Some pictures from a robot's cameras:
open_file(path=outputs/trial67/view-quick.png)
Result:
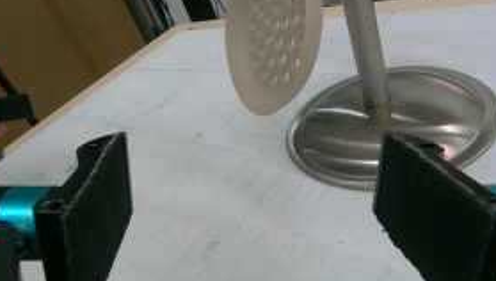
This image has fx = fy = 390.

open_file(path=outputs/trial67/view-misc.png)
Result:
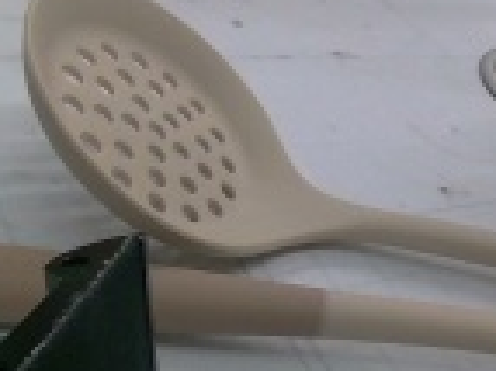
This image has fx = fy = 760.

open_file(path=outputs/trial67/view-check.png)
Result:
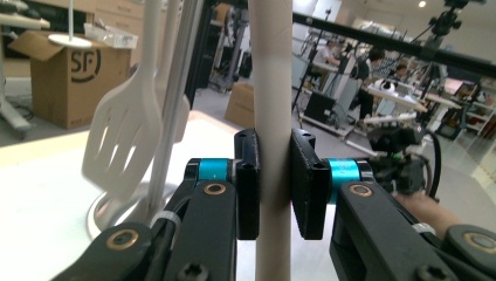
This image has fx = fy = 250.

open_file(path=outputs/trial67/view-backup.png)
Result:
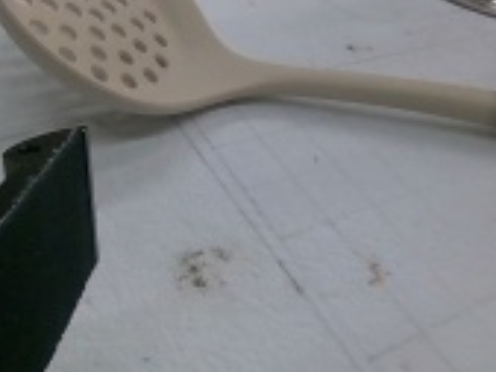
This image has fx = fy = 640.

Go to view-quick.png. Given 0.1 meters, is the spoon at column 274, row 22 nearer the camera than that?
no

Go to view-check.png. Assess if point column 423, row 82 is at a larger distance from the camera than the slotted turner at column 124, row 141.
yes

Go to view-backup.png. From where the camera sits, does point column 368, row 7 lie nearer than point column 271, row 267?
no

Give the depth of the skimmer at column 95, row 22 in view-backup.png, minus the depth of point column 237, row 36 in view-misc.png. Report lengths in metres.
-0.153 meters

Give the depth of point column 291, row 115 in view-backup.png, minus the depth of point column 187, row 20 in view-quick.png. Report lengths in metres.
-1.293 meters

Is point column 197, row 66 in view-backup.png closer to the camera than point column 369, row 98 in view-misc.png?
yes

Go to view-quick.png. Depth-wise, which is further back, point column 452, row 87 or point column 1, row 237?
point column 452, row 87

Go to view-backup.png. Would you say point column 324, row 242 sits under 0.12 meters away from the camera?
no

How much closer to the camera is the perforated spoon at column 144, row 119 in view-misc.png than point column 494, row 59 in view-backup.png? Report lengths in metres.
0.070 meters

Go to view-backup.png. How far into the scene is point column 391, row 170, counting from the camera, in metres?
roughly 0.244 meters

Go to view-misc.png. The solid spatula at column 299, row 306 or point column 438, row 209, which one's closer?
the solid spatula at column 299, row 306

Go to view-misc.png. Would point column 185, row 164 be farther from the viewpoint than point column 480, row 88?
no

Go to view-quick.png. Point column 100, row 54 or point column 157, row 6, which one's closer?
point column 157, row 6

